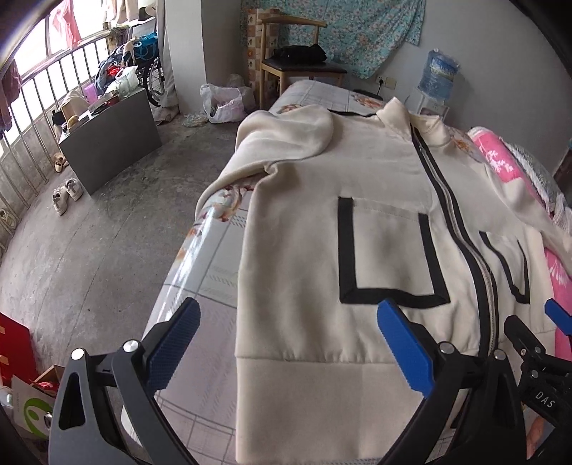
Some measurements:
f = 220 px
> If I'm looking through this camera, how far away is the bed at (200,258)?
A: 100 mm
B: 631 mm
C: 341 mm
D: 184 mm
D
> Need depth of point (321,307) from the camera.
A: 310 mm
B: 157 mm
B
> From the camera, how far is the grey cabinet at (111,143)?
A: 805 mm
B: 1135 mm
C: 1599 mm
A
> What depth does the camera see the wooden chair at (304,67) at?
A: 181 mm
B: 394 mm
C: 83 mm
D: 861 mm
D
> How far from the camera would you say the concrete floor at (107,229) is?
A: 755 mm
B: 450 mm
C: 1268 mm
A
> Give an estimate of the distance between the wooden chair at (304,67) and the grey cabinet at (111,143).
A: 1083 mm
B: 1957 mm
A
